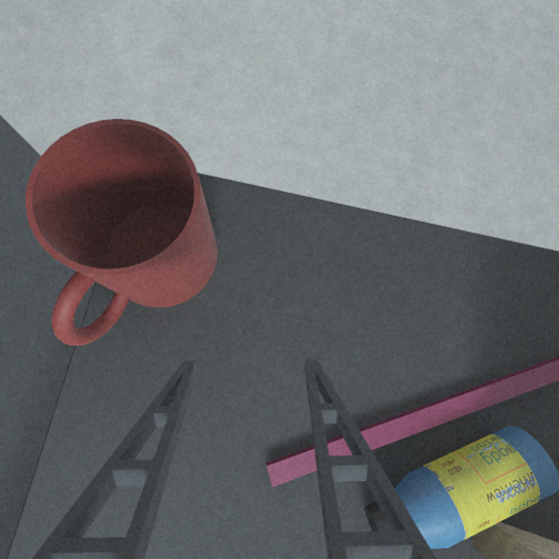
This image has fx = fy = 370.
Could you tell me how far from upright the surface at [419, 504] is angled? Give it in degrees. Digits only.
49
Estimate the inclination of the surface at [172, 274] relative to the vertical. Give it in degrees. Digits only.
0
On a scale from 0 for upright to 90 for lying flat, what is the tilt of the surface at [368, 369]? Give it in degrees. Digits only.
90
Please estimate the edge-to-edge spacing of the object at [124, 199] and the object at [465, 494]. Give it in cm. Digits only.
17.8
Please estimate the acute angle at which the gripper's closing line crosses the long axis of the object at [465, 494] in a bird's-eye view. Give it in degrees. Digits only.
20
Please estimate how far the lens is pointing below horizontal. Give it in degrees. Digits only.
76
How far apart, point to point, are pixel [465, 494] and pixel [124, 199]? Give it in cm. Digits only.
28.5
